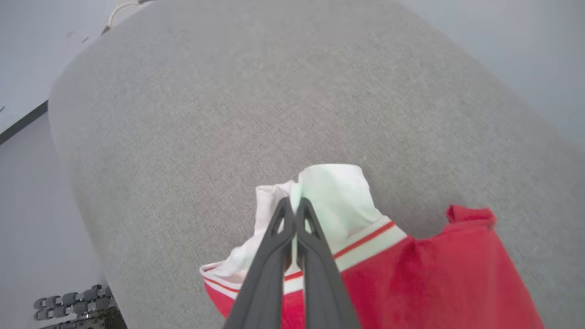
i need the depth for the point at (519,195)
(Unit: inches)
7.7 inches
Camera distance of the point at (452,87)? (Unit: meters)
0.242 meters
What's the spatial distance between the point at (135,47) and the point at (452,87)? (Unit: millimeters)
417 millimeters
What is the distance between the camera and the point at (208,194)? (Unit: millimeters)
228 millimeters
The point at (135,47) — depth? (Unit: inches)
12.4 inches
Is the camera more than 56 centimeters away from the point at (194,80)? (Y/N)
N
